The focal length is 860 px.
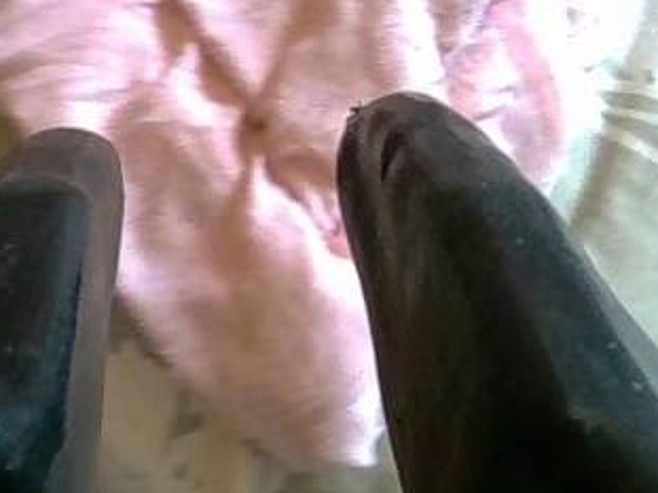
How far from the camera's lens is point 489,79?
0.646 ft

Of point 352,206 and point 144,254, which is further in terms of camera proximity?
point 144,254

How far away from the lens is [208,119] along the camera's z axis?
0.19m

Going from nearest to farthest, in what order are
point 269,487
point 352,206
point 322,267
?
point 352,206, point 322,267, point 269,487

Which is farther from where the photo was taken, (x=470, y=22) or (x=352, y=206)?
(x=470, y=22)

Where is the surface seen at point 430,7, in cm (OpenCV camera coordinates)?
(2.1, -5.3, 19.1)

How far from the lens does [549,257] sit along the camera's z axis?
7.2 centimetres

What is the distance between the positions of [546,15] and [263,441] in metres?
0.12

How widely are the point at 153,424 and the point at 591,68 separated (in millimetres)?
141

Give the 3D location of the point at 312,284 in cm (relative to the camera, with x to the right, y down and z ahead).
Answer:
(-0.4, 0.8, 18.4)

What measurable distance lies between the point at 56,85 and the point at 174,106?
3.0cm

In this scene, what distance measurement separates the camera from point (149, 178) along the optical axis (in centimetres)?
19.0

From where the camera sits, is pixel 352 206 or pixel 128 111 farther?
pixel 128 111

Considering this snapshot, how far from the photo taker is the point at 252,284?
186 millimetres

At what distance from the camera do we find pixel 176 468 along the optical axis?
219mm

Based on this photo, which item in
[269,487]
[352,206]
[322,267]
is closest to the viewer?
[352,206]

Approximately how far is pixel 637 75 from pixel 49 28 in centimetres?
15.1

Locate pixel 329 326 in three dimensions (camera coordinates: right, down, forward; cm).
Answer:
(-0.1, 1.7, 18.3)

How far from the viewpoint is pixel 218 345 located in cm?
18.8

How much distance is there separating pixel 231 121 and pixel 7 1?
0.216 ft

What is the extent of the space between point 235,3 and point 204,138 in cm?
3.3

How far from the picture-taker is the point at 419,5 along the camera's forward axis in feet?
0.63

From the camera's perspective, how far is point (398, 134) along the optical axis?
0.10 m
